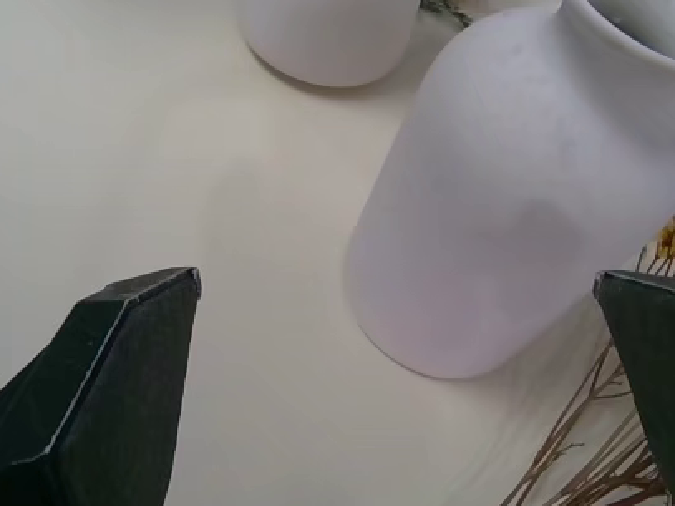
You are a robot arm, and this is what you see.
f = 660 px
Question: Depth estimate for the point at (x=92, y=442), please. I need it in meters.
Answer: Approx. 0.064 meters

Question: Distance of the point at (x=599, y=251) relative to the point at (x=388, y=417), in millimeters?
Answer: Approx. 95 millimeters

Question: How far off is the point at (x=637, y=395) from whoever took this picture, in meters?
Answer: Approx. 0.093 meters

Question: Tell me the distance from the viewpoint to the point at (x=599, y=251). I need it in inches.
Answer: Approx. 6.9 inches

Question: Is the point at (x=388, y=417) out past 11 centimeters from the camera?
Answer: Yes

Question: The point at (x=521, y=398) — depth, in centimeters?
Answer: Approx. 24.6 centimeters

